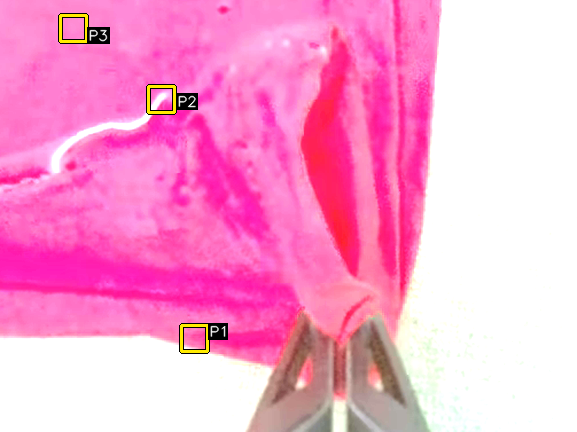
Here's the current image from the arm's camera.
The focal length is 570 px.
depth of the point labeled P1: 12 centimetres
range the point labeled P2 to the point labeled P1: 5 centimetres
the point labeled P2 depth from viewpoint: 13 centimetres
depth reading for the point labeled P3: 15 centimetres
